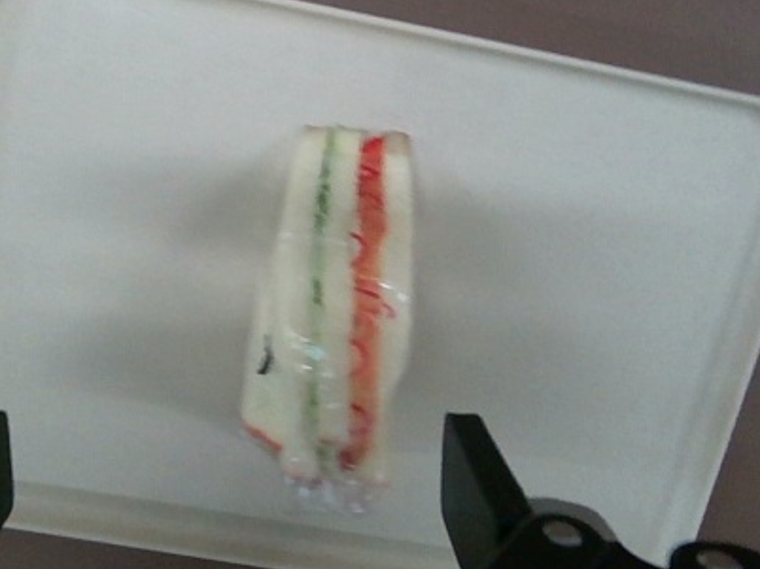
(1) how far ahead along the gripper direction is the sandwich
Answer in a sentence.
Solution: I'd say 11.0 cm.
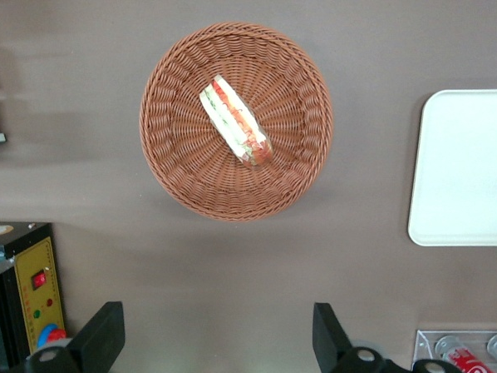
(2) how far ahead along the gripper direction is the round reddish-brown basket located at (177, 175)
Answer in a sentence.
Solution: I'd say 38.6 cm.
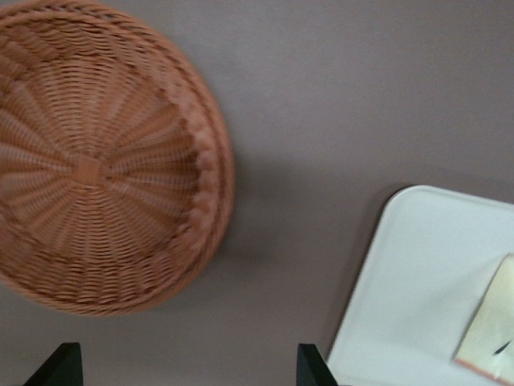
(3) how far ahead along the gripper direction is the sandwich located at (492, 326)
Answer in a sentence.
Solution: I'd say 24.4 cm.
